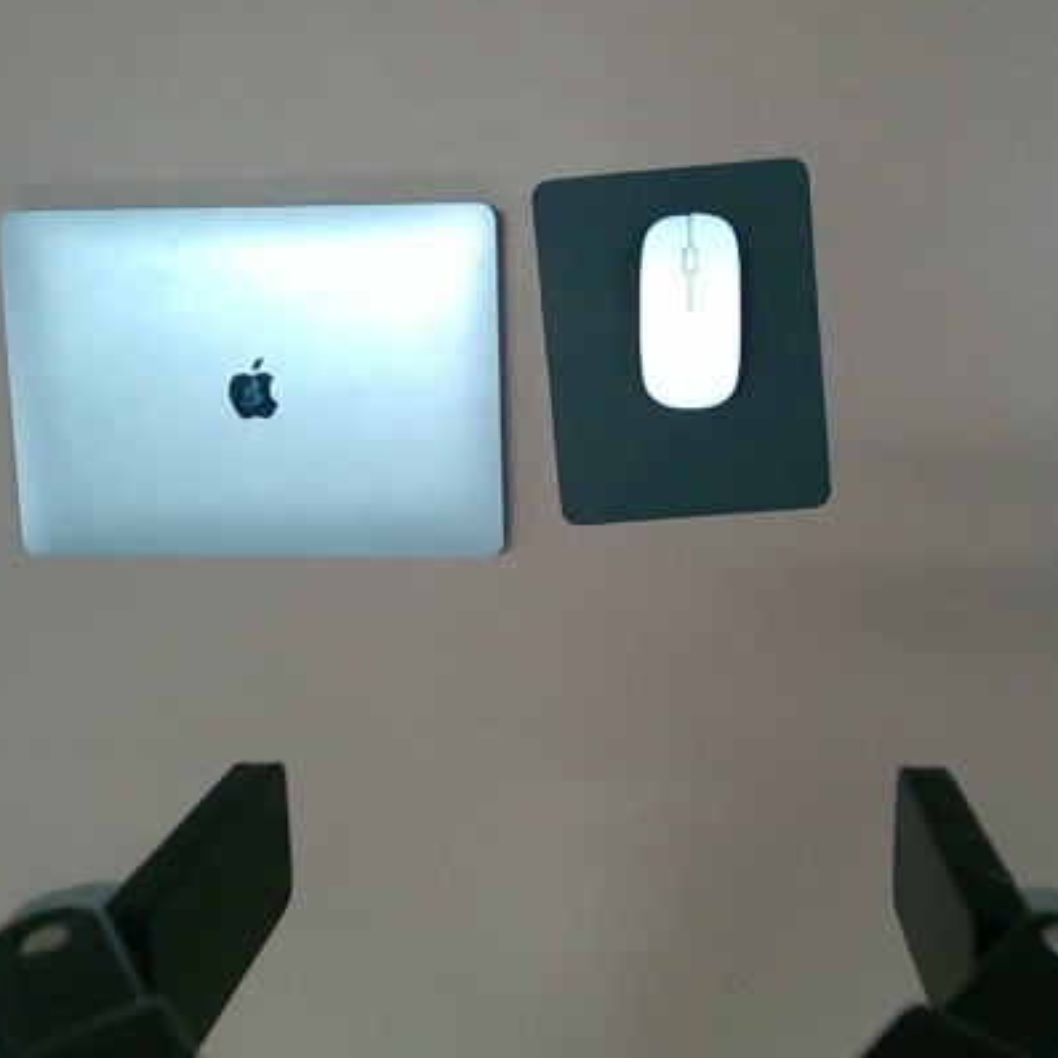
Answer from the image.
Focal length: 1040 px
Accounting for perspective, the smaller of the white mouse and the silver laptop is the white mouse.
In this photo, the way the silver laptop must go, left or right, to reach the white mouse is right.
